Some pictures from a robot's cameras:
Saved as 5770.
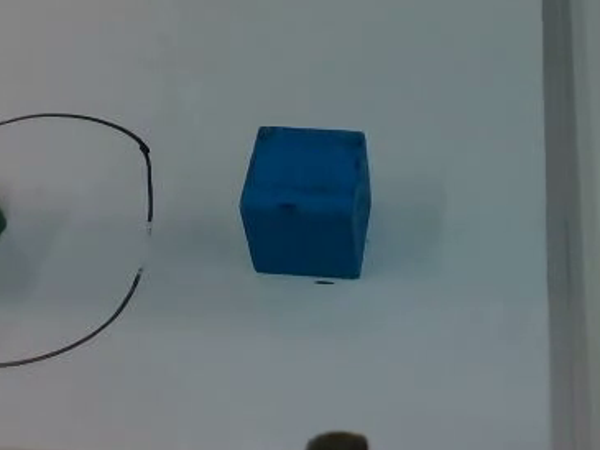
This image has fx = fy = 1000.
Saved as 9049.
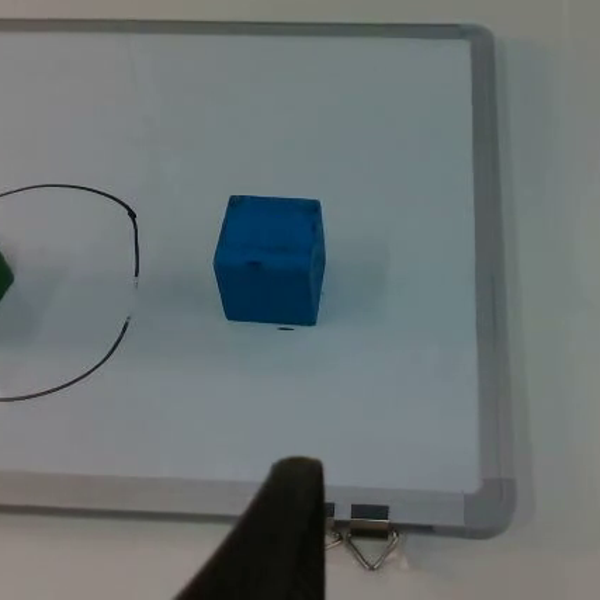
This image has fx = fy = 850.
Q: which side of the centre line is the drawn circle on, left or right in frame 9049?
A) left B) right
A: A) left
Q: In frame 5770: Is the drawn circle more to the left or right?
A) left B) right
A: A) left
